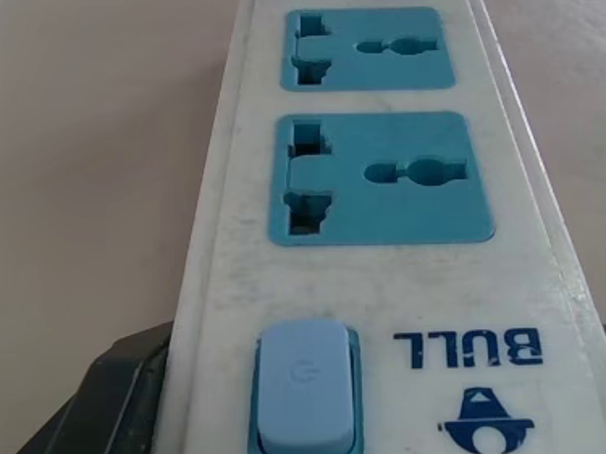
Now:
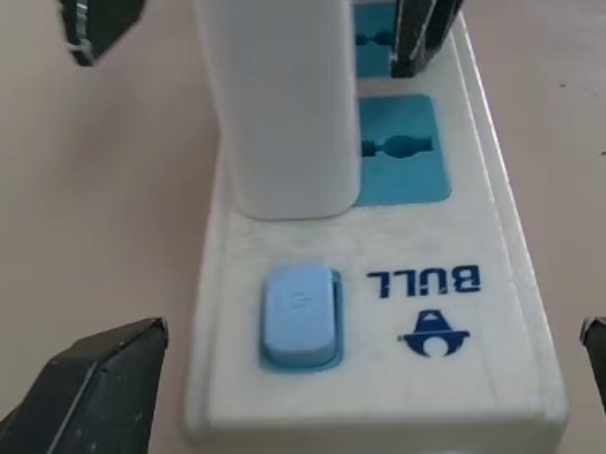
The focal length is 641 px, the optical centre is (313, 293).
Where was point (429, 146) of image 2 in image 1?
[462, 173]
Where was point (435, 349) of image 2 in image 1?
[489, 445]
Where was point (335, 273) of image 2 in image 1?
[351, 333]
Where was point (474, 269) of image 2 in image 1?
[532, 333]
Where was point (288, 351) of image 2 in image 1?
[289, 443]
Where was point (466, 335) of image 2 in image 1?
[529, 425]
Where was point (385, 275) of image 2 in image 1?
[417, 337]
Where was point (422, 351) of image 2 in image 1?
[471, 446]
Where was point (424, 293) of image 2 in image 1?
[469, 363]
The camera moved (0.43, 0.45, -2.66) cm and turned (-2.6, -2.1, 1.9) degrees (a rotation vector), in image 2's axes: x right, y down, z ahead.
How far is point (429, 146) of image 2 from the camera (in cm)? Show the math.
Match in image 1: (462, 173)
Lens distortion: small
Corrected for the turn = (462, 173) rotated by (2.6, 2.1, -1.9) degrees = (484, 136)
Disparity in x = 484 - 429 = 55 px
Pixels from centre = 484 - 313 = 171 px
Depth = (focal length * move right - pixels from centre * move ahead) / disparity = (641 * 0.43 - 171 * (-2.66)) / 55 = (275.63 - (-454.86)) / 55 = 730.49 / 55 = 13.3 cm
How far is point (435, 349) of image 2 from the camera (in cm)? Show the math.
Match in image 1: (489, 445)
Lens distortion: small
Corrected for the turn = (489, 445) rotated by (2.6, 2.1, -1.9) degrees = (517, 410)
Disparity in x = 517 - 435 = 82 px
Pixels from centre = 517 - 313 = 204 px
Depth = (focal length * move right - pixels from centre * move ahead) / disparity = (641 * 0.43 - 204 * (-2.66)) / 82 = (275.63 - (-542.64)) / 82 = 818.27 / 82 = 10.0 cm
